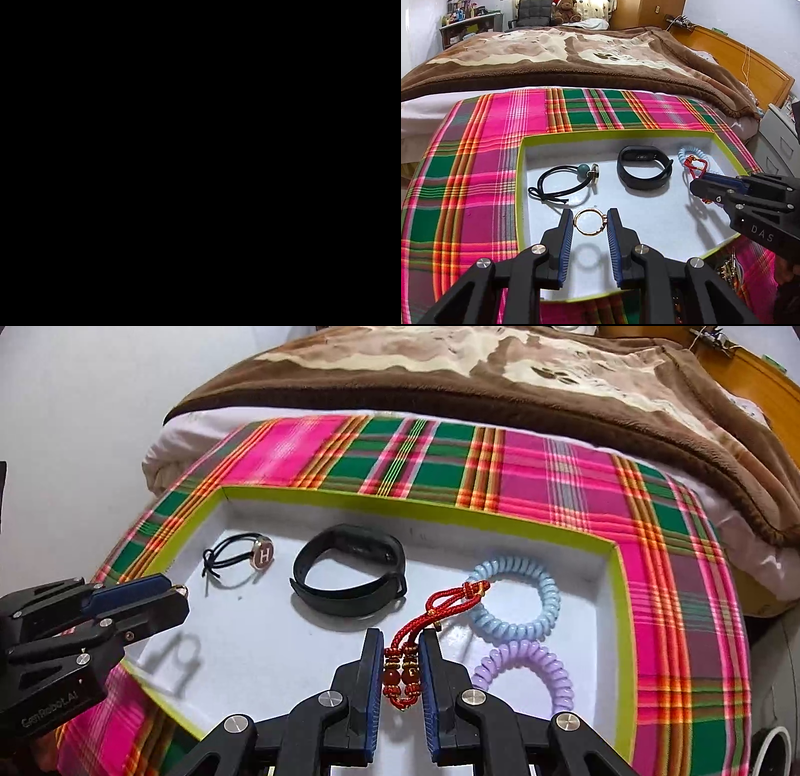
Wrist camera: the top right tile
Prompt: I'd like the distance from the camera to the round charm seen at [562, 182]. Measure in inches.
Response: 7.1 in.

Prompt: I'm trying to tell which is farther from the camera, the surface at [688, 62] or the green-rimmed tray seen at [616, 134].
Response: The surface at [688, 62].

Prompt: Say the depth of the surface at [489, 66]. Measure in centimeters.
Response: 48.3 cm.

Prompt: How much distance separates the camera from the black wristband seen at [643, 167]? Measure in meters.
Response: 0.212 m.

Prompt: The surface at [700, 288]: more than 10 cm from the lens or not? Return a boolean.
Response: False

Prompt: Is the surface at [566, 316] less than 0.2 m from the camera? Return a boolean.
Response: True

